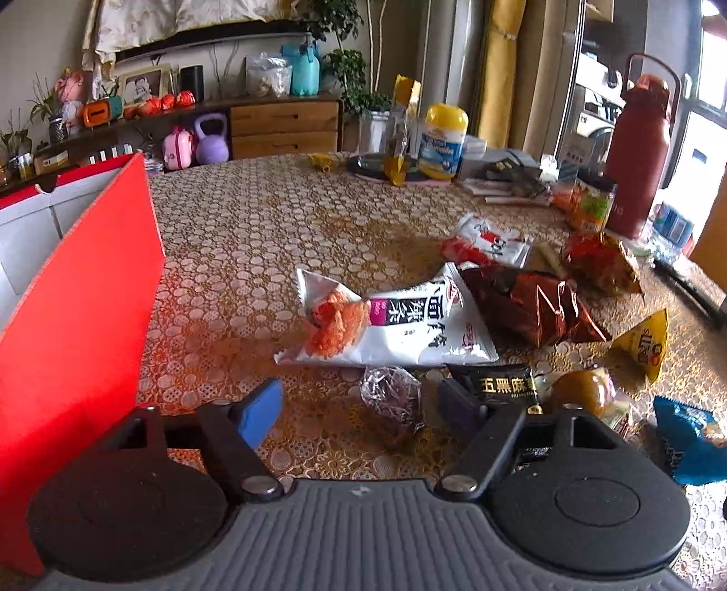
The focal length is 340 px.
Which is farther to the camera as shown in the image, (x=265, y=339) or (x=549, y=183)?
(x=549, y=183)

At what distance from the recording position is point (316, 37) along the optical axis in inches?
48.01

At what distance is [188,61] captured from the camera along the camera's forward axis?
124.2 centimetres

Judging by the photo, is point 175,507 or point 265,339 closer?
point 175,507

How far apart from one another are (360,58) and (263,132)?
59.3 cm

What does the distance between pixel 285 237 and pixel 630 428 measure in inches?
12.71

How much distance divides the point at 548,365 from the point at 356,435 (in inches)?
5.44

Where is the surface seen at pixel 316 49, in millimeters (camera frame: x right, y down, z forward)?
(-211, -1199, 1273)

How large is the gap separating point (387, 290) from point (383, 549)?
8.64 inches

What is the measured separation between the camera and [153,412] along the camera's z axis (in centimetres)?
8.3

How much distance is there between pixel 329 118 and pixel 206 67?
759 mm

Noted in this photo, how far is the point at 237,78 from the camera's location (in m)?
1.388

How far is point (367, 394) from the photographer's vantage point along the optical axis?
147 millimetres

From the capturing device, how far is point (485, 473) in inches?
2.44

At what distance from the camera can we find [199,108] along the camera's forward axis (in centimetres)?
122.6

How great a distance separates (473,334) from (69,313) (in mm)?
211

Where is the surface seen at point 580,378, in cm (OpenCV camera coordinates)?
(12.2, 4.2, 15.8)

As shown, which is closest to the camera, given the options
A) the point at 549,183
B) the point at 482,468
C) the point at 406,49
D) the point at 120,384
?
the point at 482,468

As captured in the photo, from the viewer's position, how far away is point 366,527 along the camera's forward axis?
48 mm

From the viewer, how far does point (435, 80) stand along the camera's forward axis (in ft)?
4.250

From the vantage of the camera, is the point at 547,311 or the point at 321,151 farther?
the point at 321,151

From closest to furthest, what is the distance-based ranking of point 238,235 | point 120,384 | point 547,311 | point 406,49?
point 120,384
point 547,311
point 238,235
point 406,49

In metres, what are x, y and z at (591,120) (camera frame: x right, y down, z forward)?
(1.139, -0.902, 1.209)
